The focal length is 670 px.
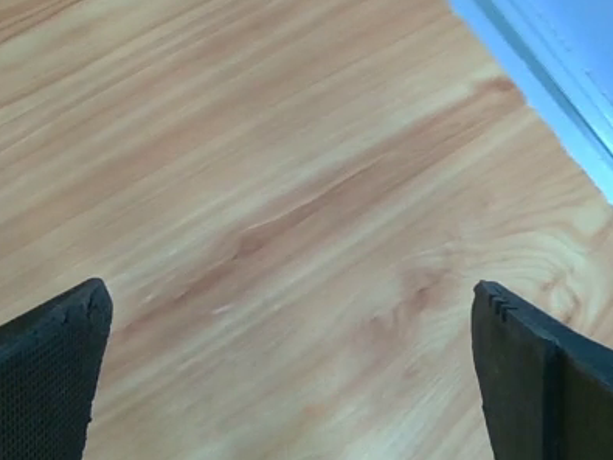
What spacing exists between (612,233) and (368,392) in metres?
0.13

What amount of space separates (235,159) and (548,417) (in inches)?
7.39

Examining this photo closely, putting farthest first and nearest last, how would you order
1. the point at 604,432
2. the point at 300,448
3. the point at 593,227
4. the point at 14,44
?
the point at 593,227, the point at 14,44, the point at 300,448, the point at 604,432

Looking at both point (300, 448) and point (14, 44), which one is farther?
point (14, 44)

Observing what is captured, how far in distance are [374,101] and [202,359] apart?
13.0cm

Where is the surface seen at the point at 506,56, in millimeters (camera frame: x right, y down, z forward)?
(99, -85, 324)

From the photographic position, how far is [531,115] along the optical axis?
30.2cm

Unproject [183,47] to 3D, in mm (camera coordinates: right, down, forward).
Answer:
(-51, -76, 277)

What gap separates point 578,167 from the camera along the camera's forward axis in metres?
0.30

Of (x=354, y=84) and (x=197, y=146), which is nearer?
(x=197, y=146)

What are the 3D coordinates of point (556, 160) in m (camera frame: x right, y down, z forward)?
(0.113, -0.031, 0.298)

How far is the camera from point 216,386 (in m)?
0.24

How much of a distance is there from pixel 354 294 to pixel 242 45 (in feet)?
0.38

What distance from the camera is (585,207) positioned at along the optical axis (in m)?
0.29

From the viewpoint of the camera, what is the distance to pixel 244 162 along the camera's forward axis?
268 mm

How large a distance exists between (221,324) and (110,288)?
42 mm

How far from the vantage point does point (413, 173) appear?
0.28 metres

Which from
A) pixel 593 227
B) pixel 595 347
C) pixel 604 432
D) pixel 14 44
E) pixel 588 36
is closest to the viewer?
pixel 604 432

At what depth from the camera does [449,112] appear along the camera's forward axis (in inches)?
11.57

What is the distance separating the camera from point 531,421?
0.11 m

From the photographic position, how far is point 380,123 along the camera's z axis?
285mm

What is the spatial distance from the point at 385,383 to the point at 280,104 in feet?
0.39
